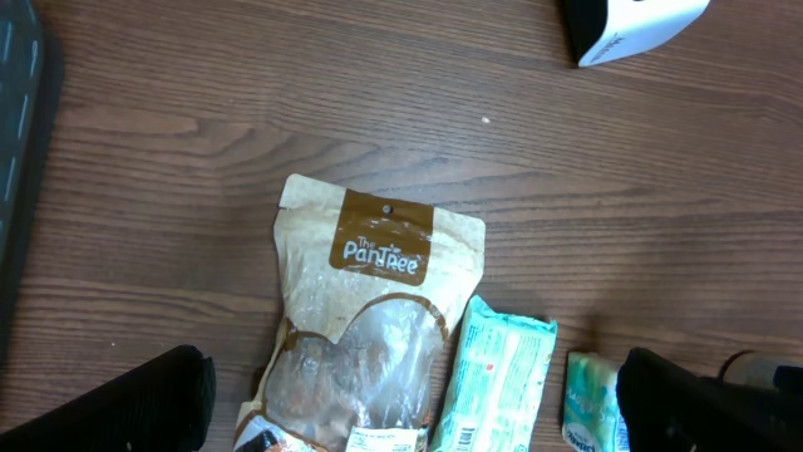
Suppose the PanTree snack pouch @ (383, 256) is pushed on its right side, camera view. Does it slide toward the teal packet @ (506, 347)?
No

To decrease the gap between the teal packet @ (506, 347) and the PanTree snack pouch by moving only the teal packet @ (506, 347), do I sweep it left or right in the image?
Left

